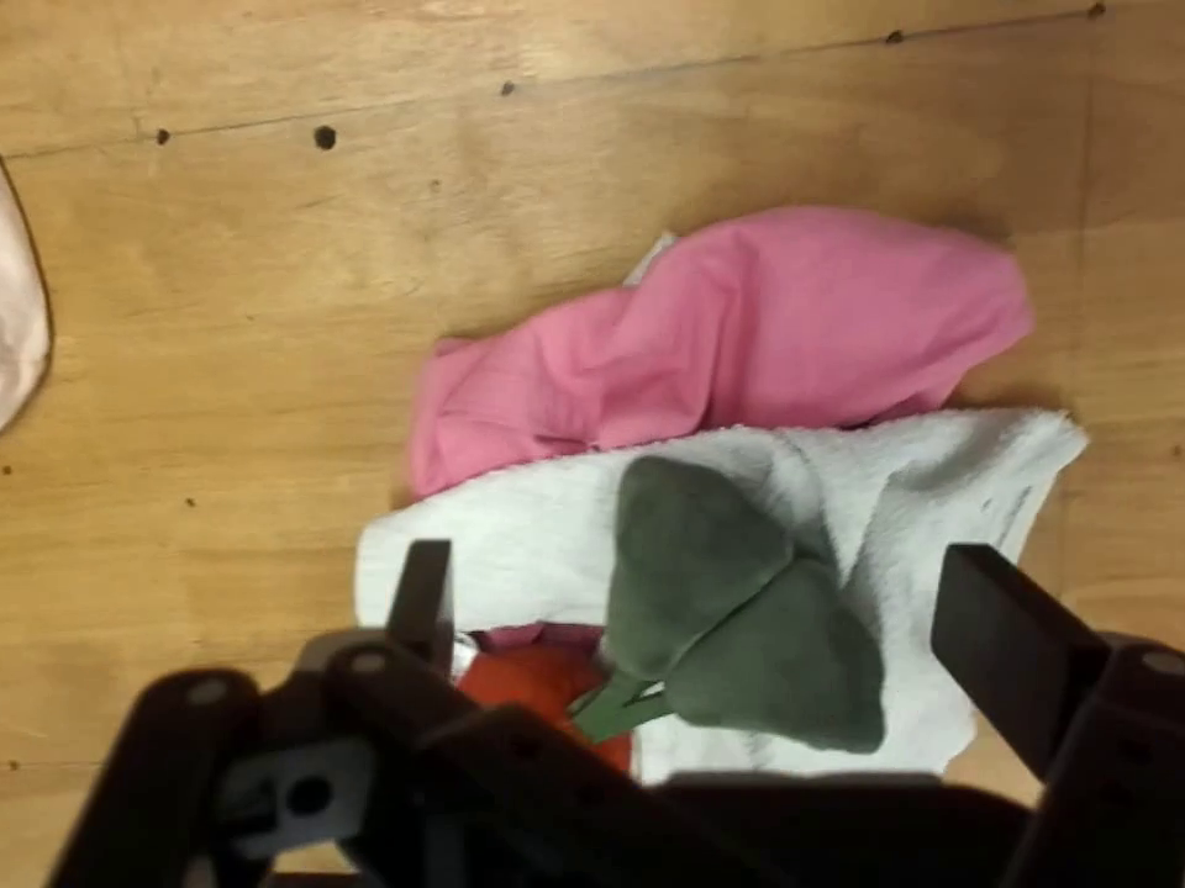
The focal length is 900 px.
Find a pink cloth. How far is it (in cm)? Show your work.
Location: (811, 318)
Opposite edges: (420, 382), (1023, 283)
Span in the image = sqrt((1023 - 420)^2 + (382 - 283)^2) = 611 px
Physical span: about 22.5 cm
Depth = focal length * physical span / span in the image = 900 * 22.5 / 611 = 33.1 cm
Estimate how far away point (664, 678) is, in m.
0.336
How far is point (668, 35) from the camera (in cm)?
34.0
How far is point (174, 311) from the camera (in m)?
0.402
